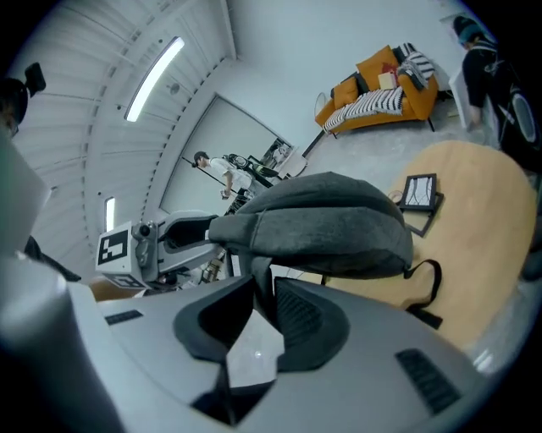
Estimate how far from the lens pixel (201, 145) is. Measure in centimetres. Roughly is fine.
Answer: It's about 261 cm away.
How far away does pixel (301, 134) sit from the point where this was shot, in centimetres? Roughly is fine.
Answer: 252 cm.
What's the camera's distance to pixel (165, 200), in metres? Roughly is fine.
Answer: The camera is 3.06 m from pixel (165, 200).
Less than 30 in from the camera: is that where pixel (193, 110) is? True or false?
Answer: False
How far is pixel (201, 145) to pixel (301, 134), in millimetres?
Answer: Best guess: 2333 mm.
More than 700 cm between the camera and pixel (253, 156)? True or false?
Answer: False
